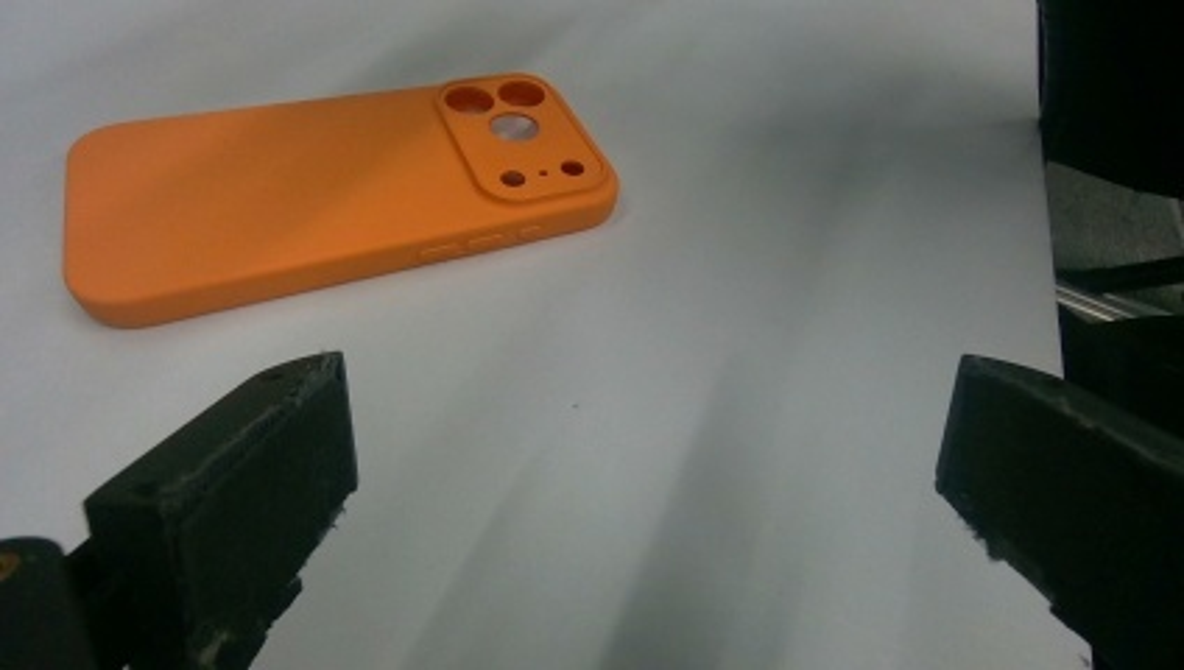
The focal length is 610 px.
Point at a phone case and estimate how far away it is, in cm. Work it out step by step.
Pixel: (305, 196)
Edge pixels: (65, 233), (607, 163)
Size in pixels = sqrt((607 - 65)^2 + (233 - 163)^2) = 547 px
Physical size: about 15.0 cm
Depth = focal length * physical size / size in pixels = 610 * 15.0 / 547 = 16.7 cm
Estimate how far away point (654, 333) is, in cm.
17.7
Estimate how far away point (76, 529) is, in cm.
12.1
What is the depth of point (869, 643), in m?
0.13
